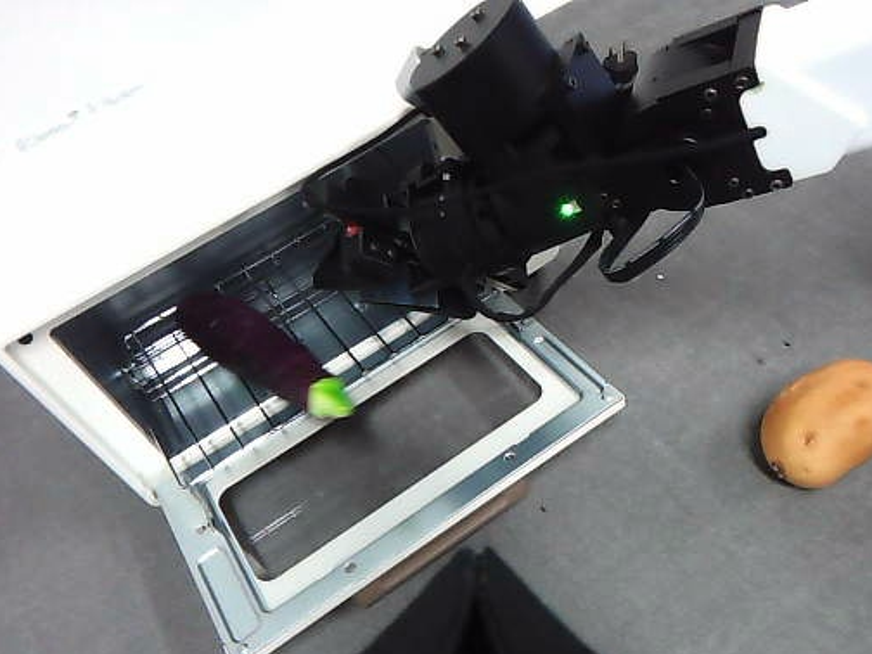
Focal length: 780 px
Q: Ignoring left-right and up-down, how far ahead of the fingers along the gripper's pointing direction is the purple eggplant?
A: 41.3 cm
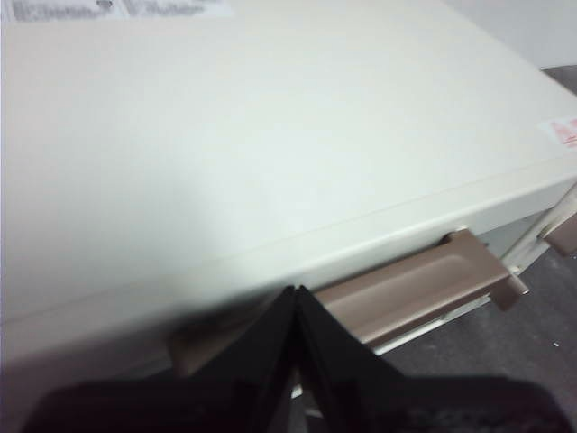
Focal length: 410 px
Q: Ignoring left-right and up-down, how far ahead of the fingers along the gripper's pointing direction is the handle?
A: 2.9 cm
